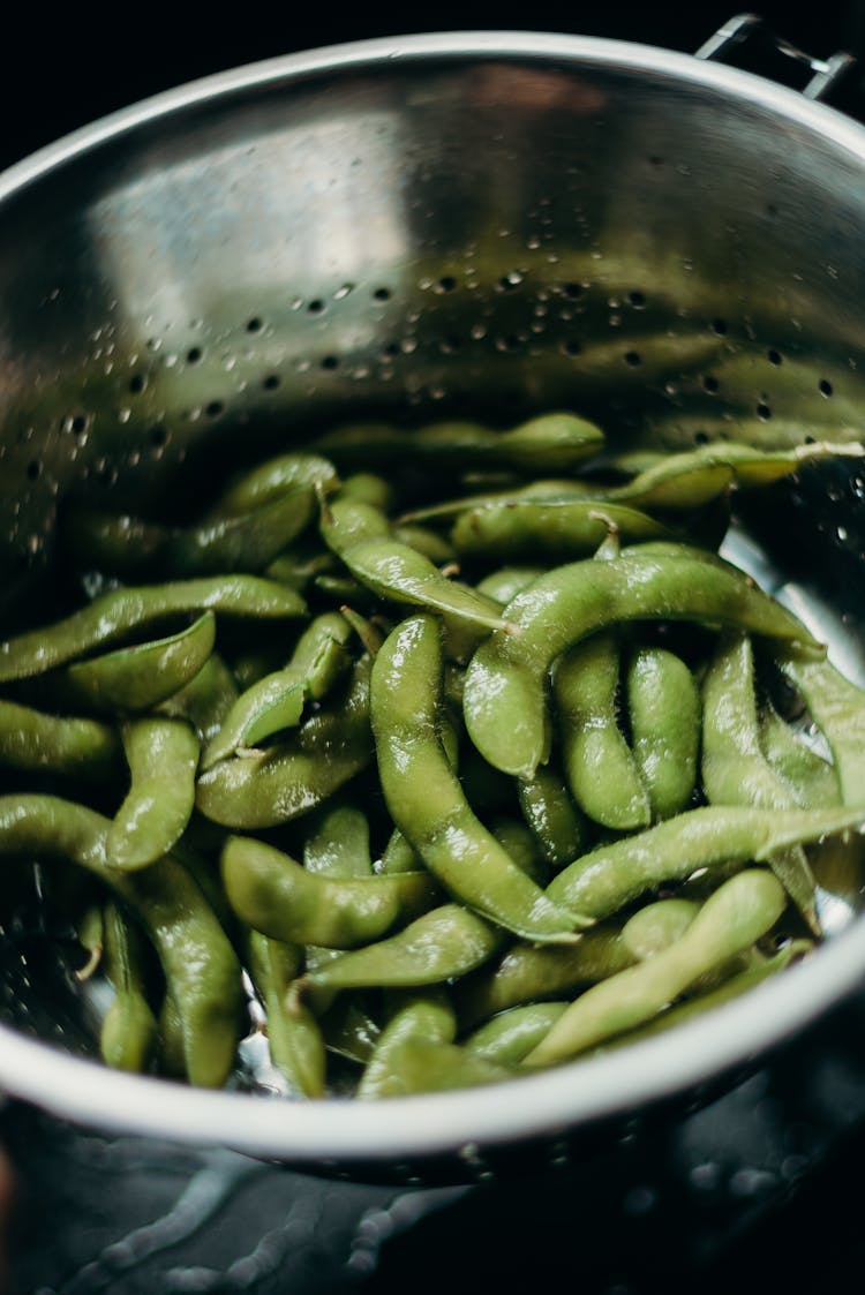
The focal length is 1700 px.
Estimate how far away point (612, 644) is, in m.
0.28
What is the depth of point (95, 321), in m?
0.29
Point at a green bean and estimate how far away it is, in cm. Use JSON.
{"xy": [588, 612], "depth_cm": 27.0}
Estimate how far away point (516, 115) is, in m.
0.28
